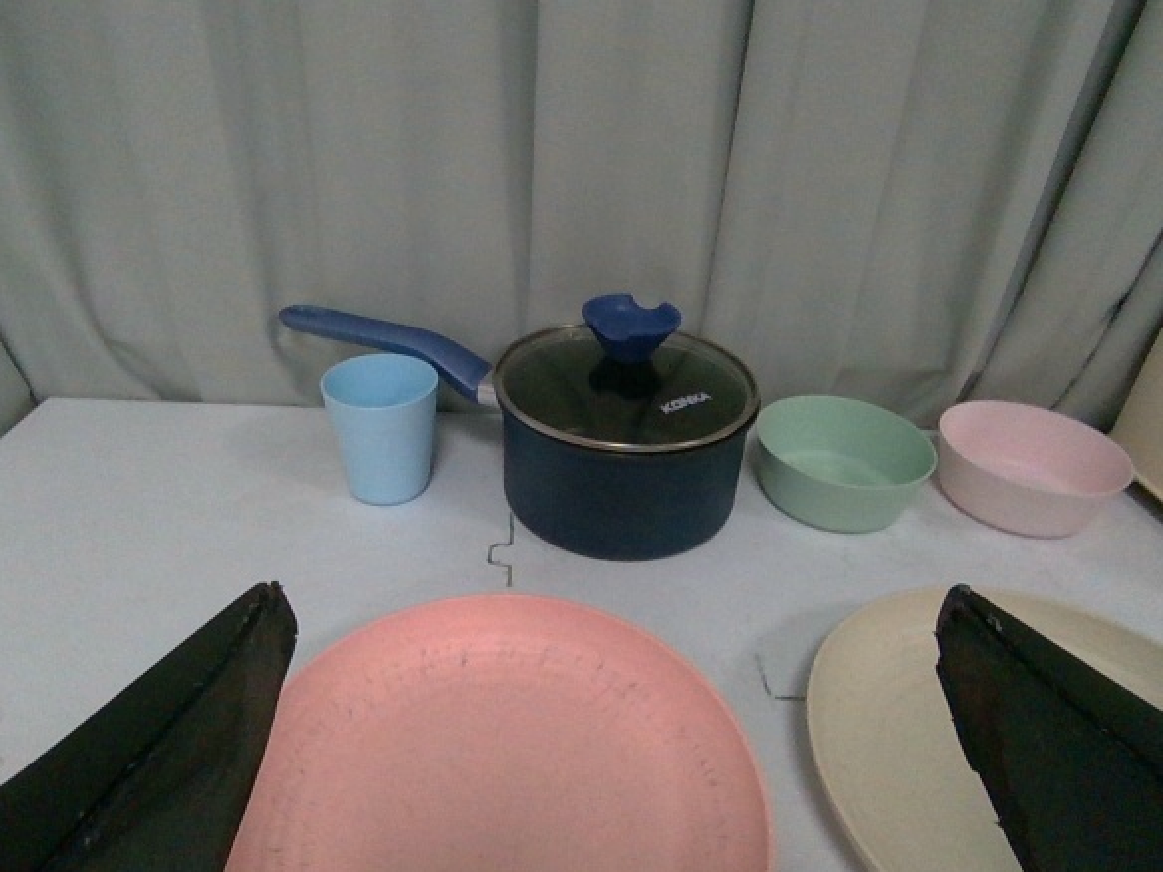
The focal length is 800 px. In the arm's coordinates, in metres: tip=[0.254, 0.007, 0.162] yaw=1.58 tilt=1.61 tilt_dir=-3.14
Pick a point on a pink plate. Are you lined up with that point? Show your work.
Pink plate: pixel (506, 761)
Going straight down, the gripper lands: below the picture
Gap right in the picture ≈ -0.006 m
Gap up in the picture ≈ 0.176 m
Picture right, in the arm's axes = (cos(yaw), sin(yaw)) = (cos(1.58), sin(1.58)) = (-0.009, 1.000)
Picture up, in the arm's axes = (-sin(yaw), cos(yaw)) = (-1.000, -0.009)
Move = gap right * picture right + gap up * picture up = -0.006 * (-0.009, 1.000) + 0.176 * (-1.000, -0.009) = (-0.176, -0.008) m
Target = tip + move = (0.254, 0.007) + (-0.176, -0.008) = (0.078, -0.001) m
Distance to move = sqrt((-0.176)^2 + (-0.008)^2) = 0.176 m
Lined up (within 0.02 m)? 0.176 >= 0.02, so no
